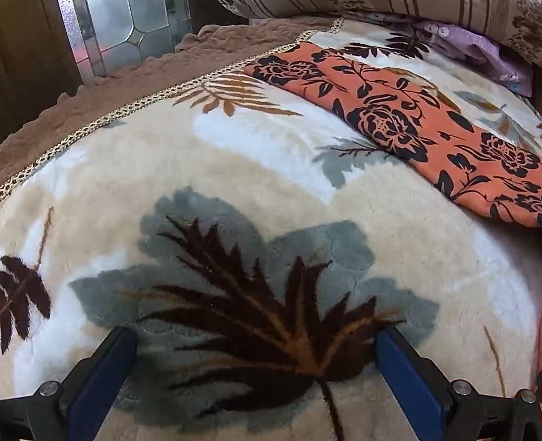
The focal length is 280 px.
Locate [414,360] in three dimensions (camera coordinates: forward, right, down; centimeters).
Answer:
(7.7, 5.0, 4.6)

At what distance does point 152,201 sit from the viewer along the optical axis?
0.141 m

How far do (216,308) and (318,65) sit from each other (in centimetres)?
27.8

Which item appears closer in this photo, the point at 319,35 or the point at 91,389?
the point at 91,389

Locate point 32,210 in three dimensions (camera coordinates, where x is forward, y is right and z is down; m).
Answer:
(0.133, -0.155, -0.011)

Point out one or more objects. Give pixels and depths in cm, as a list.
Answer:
- orange floral garment (460, 140): 20.1 cm
- leaf-print blanket (210, 190): 15.0 cm

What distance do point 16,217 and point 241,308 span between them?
16.7cm

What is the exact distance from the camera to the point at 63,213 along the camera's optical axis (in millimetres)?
133

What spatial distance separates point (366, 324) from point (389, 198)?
3.23 inches

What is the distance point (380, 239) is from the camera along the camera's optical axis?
136mm

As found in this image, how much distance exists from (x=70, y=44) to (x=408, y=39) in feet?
2.213

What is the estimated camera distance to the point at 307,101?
230 millimetres

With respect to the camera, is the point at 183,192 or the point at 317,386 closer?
the point at 317,386

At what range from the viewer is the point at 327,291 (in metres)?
0.115

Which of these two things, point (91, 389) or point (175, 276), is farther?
point (175, 276)

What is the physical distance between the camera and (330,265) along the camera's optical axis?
4.85 inches

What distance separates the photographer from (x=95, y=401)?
60 millimetres

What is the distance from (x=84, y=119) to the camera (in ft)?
0.672
